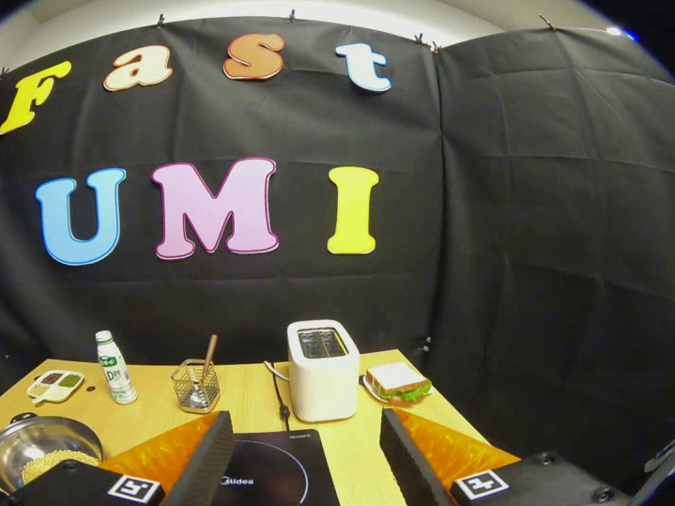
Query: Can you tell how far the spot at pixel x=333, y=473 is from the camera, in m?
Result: approx. 0.368 m
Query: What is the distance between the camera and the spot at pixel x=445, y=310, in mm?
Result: approx. 1075 mm
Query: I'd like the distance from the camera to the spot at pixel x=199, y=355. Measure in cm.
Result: approx. 86.7 cm
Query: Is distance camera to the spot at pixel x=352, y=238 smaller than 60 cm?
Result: no
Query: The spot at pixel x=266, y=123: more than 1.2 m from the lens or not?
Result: no
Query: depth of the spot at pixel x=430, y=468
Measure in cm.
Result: approx. 7.5 cm
